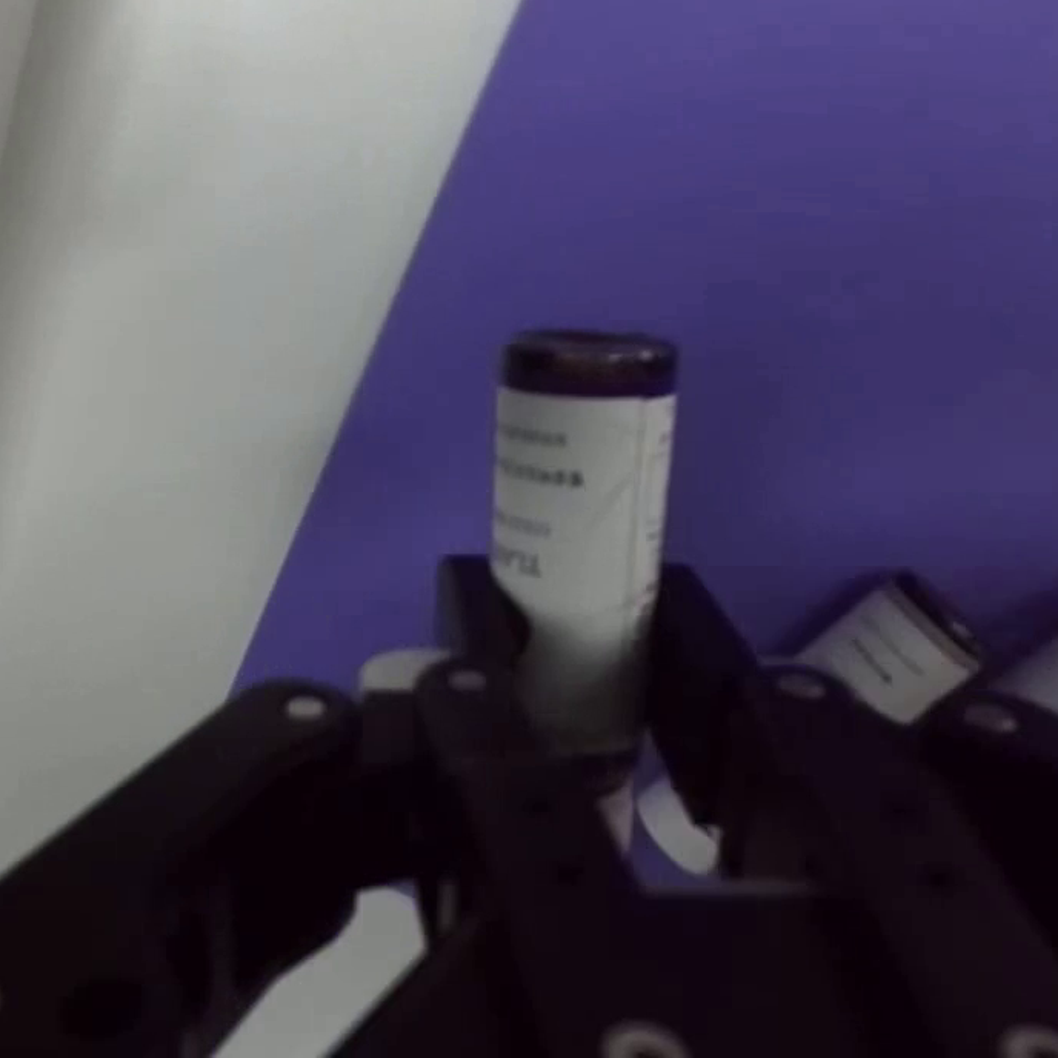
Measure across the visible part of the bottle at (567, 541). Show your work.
Physical span ~ 2.3 cm
Edges: (492, 534), (662, 550)
Span in pixels = sqrt((662 - 492)**2 + (550 - 534)**2) = 171 px
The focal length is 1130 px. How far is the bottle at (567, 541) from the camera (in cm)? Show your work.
Depth = focal length * physical span / span in pixels = 1130 * 2.3 / 171 = 15.2 cm
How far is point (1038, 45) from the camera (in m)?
0.198
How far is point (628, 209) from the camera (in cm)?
21.6
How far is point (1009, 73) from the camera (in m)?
0.201
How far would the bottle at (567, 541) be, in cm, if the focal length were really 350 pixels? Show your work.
Depth = focal length * physical span / span in pixels = 350 * 2.3 / 171 = 4.7 cm
